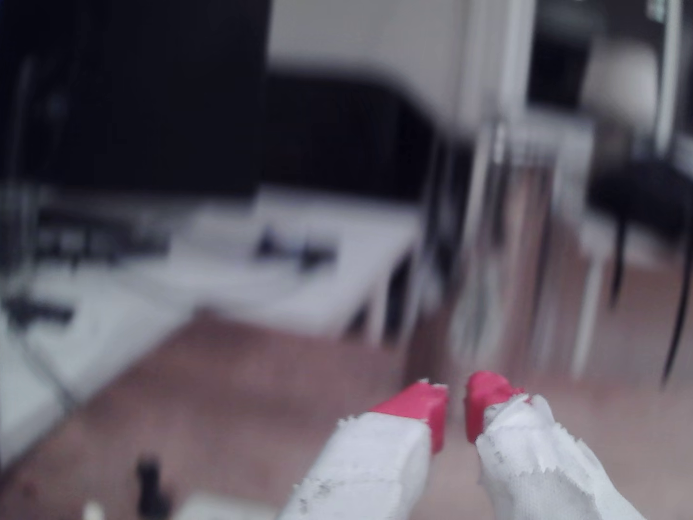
Is the distance from the camera to point (187, 95) greater than the distance to point (178, 359)? Answer in JSON.
Answer: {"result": true}
what depth is point (236, 30) at
Measure in centimetres. Answer in JSON.
Answer: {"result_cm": 57.4}
Camera distance of point (183, 465) (centimetres)? Answer in JSON.
Answer: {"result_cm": 34.5}
At what distance from the camera does point (607, 401) appear (centimetres)? Answer in JSON.
Answer: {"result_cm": 45.3}
How far away from the viewer does point (90, 431) sit (centimetres)? Answer in JSON.
Answer: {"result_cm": 36.0}
